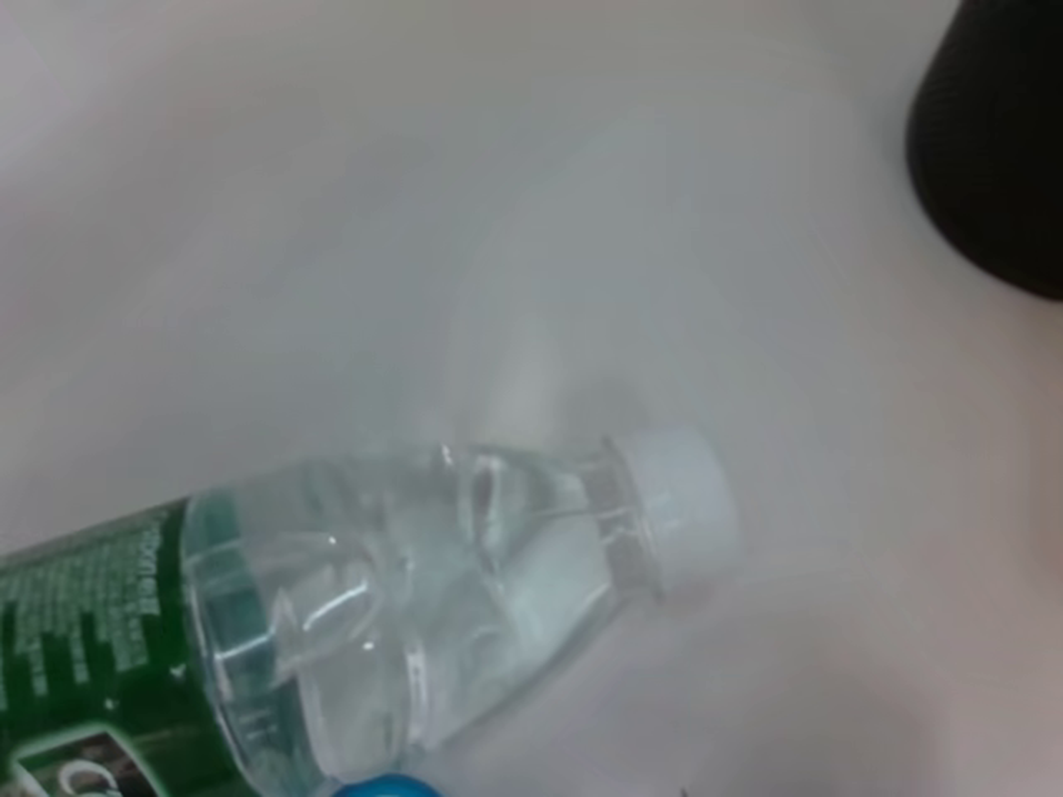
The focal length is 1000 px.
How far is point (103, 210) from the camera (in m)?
0.257
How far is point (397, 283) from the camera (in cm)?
24.6
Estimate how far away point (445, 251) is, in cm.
24.8
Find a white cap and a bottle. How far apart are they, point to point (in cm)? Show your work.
White cap: at (673, 465), depth ≈ 22.8 cm
Bottle: at (289, 631), depth ≈ 17.3 cm
Difference in the image plane ≈ 7.7 cm
Depth difference = 22.8 - 17.3 = 5.5 cm
Straight-line distance = sqrt(difference in the image plane^2 + depth difference^2) = sqrt(7.7^2 + 5.5^2) = 9.5 cm
